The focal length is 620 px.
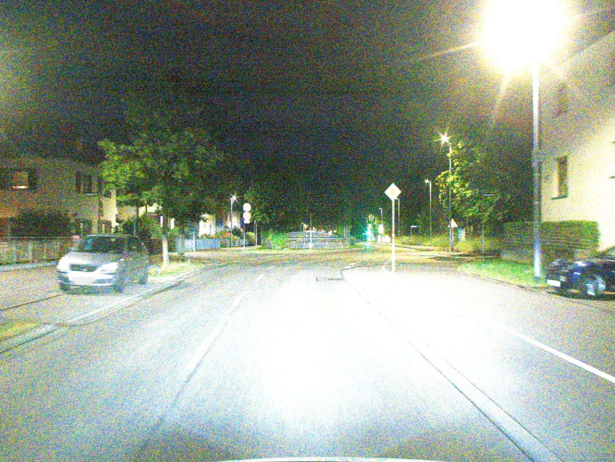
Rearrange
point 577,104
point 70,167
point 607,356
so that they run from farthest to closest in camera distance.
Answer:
point 70,167 → point 577,104 → point 607,356

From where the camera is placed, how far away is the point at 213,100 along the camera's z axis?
112 feet

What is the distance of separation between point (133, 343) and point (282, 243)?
44.1m

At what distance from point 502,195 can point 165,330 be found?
133 ft

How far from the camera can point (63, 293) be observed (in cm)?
1543

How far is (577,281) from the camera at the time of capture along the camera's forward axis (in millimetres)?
13311

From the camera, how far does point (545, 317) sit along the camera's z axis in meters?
10.3

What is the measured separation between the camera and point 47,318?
11.1 meters

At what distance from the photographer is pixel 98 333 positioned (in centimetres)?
952

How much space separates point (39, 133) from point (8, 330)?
33410 millimetres

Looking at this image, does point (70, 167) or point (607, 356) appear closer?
point (607, 356)

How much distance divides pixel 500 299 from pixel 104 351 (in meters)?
8.07

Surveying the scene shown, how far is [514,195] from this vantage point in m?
40.4

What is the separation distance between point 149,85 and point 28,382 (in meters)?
18.9

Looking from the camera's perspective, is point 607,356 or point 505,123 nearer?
point 607,356

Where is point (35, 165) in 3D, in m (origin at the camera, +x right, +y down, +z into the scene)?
(-16.76, -3.84, 38.19)

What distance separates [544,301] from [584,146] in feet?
37.8

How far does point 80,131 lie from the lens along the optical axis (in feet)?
142

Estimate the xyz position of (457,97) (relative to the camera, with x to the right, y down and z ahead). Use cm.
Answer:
(986, -831, 4066)

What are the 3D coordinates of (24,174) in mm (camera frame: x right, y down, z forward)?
(-17589, -3332, 38438)

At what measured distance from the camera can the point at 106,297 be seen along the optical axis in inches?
583

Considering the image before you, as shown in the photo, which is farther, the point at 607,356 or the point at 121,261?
the point at 121,261

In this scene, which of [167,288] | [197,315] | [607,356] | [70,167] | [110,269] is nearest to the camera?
[607,356]
